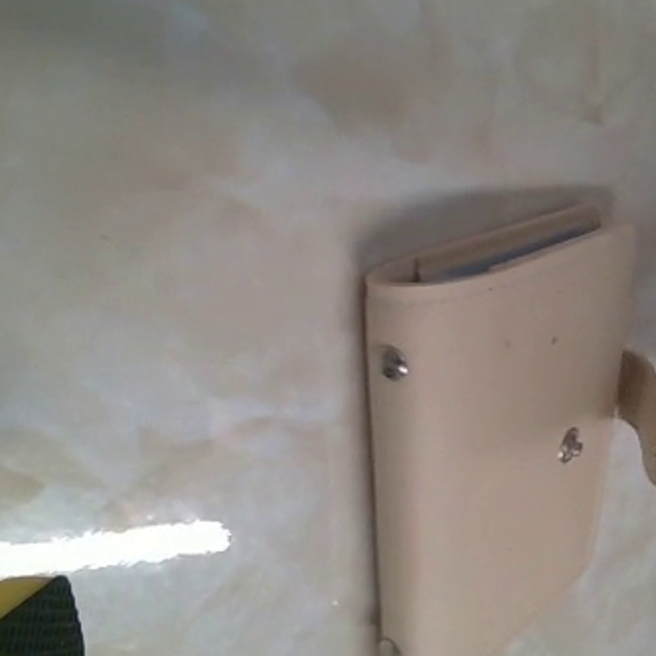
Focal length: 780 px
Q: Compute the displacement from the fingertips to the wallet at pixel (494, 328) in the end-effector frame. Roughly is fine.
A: right by 1 inch, up by 0 inches and forward by 3 inches
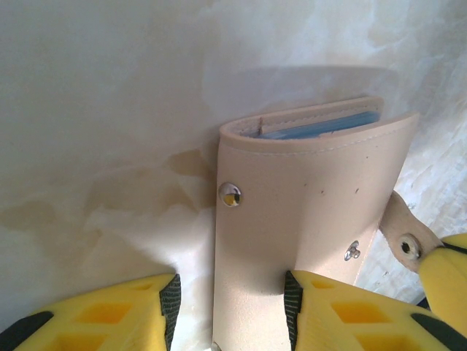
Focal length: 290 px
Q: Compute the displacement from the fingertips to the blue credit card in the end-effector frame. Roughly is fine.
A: right by 1 inch, up by 2 inches and forward by 1 inch
